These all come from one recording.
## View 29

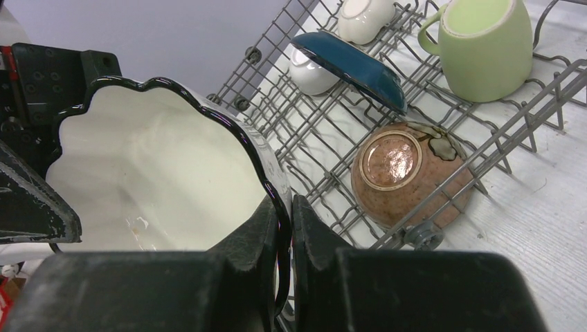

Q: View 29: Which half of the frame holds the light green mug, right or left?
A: Right
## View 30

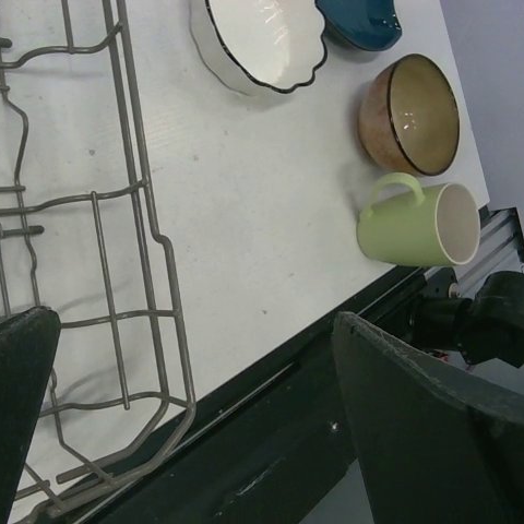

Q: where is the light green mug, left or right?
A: Right
